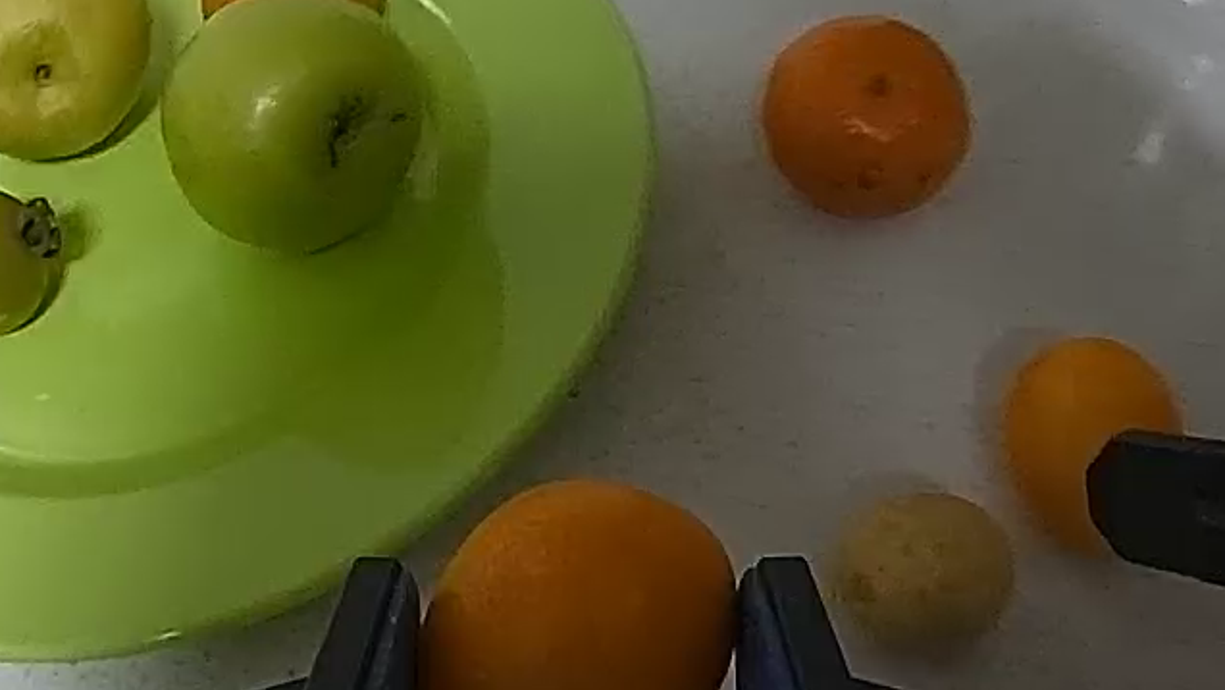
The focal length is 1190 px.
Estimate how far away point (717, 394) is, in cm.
21.9
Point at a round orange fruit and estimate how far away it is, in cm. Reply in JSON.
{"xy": [573, 638], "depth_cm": 11.0}
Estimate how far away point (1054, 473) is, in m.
0.19
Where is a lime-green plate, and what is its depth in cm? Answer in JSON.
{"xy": [208, 423], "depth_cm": 20.8}
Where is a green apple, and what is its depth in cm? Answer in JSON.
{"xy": [295, 101], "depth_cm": 20.1}
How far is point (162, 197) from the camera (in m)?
0.24
